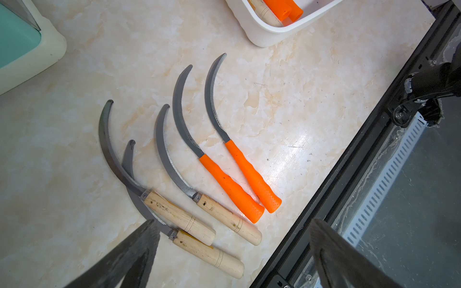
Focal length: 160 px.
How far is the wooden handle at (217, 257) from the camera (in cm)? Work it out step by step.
Physical size ~ 12.3 cm
Endpoints: (176, 235), (243, 272)
Apparent size = sqrt((243 - 176)**2 + (272 - 235)**2) = 77 px
Distance from the camera = focal length * physical size / apparent size = 160 * 12.3 / 77 = 25.6 cm
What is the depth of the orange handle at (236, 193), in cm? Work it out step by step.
Physical size ~ 14.3 cm
Endpoints: (199, 158), (260, 217)
Apparent size = sqrt((260 - 199)**2 + (217 - 158)**2) = 85 px
Distance from the camera = focal length * physical size / apparent size = 160 * 14.3 / 85 = 26.9 cm
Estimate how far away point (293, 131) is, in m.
0.33
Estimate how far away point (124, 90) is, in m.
0.28
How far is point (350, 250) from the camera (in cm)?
6.9
